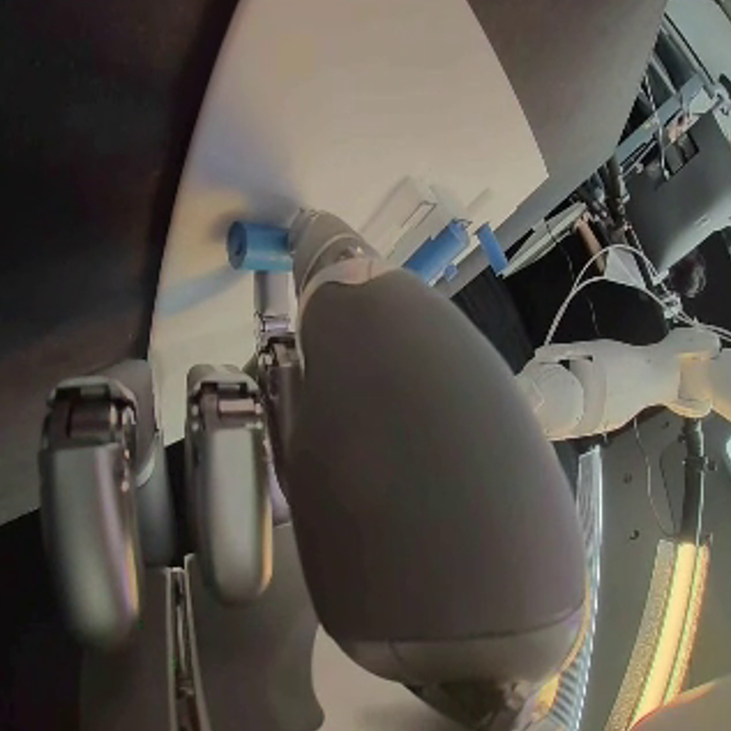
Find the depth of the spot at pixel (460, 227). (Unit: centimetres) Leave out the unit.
18.4
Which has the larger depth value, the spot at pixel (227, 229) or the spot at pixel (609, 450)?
spot at pixel (609, 450)
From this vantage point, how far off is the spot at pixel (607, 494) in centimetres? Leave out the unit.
231.4
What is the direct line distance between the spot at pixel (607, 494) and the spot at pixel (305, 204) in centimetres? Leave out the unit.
332.2
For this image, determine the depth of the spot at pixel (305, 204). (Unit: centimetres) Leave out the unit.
11.5
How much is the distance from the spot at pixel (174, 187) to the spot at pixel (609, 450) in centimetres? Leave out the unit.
365.0
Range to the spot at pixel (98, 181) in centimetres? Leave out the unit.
5.6
